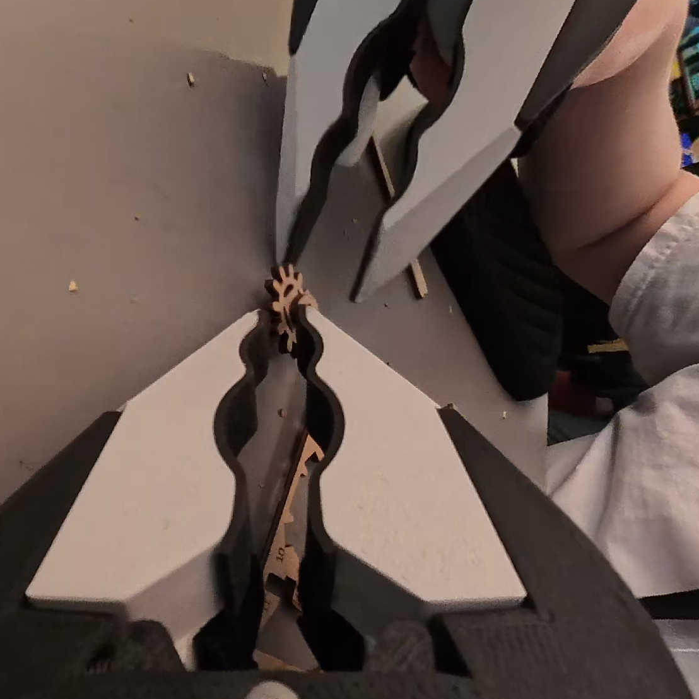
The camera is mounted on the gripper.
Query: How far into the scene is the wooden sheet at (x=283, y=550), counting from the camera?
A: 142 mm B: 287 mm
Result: A: 142 mm
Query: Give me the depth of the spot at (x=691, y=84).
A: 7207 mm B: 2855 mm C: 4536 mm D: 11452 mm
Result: C: 4536 mm
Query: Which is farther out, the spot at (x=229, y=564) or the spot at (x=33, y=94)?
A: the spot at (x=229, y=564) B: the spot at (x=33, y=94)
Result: B: the spot at (x=33, y=94)
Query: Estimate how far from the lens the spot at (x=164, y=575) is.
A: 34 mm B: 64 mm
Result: B: 64 mm
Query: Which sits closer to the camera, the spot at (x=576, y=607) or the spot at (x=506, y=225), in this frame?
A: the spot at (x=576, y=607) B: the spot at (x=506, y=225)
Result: A: the spot at (x=576, y=607)
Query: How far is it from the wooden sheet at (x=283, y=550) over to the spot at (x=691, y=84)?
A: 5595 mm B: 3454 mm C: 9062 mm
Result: A: 5595 mm
